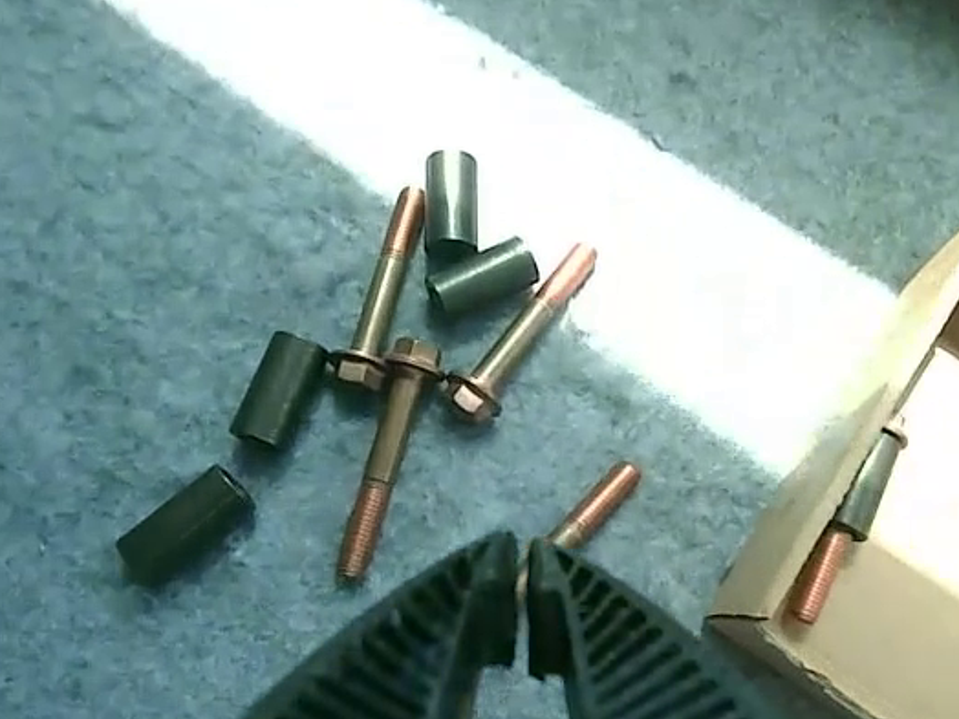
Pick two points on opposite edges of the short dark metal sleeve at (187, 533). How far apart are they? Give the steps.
True span ≈ 1.8 cm
Endpoints: (163, 503), (203, 553)
Apparent span = √((203 - 163)² + (553 - 503)²) = 64 px
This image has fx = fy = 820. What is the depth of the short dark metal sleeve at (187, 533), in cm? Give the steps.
Distance = focal length · true span / apparent span = 820 · 1.8 / 64 = 23.1 cm
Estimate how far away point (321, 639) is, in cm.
23.8
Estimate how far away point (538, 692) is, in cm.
24.2
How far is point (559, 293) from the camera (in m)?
0.273
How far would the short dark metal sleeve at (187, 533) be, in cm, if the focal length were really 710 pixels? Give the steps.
Distance = focal length · true span / apparent span = 710 · 1.8 / 64 = 20.0 cm
